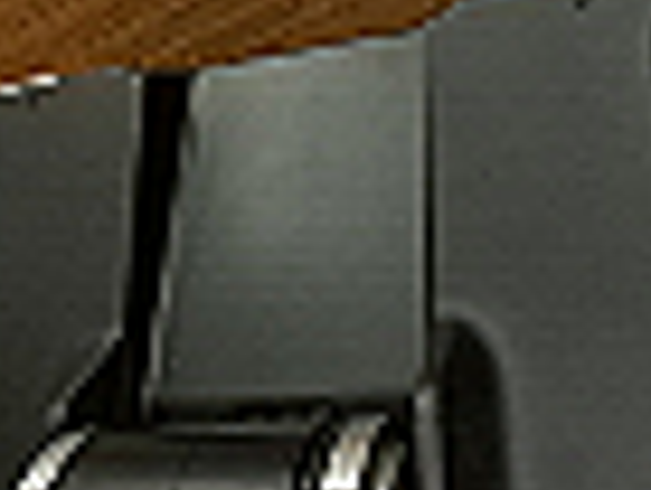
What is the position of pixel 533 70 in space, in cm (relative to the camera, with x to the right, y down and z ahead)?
(11.0, -9.2, 43.8)

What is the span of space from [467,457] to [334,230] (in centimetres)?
15.1

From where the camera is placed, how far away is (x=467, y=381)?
415 mm

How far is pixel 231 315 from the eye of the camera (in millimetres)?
510

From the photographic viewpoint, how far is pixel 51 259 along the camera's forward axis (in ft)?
1.79

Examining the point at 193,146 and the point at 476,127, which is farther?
the point at 193,146

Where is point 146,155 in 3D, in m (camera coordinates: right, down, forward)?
(-0.111, -0.057, 0.541)

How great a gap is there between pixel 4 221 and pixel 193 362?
165 mm

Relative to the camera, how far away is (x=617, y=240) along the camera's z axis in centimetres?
40.7

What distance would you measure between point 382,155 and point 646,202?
152mm

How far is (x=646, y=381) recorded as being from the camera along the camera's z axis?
1.291ft

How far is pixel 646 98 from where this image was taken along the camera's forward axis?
41.3 centimetres

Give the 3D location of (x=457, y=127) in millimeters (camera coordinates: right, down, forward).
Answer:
(71, -63, 448)

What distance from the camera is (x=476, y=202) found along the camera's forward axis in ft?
1.42

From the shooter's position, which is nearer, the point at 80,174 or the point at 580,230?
the point at 580,230

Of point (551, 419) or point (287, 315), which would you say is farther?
point (287, 315)

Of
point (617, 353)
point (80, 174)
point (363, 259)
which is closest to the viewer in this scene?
point (617, 353)

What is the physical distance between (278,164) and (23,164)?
0.571ft

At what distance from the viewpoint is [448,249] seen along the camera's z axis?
432 mm

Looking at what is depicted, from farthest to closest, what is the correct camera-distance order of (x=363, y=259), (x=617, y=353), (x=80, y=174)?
(x=80, y=174) > (x=363, y=259) > (x=617, y=353)

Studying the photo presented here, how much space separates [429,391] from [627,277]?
111 mm

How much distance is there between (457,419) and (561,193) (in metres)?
0.12

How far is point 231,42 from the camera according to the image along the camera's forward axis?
0.59m
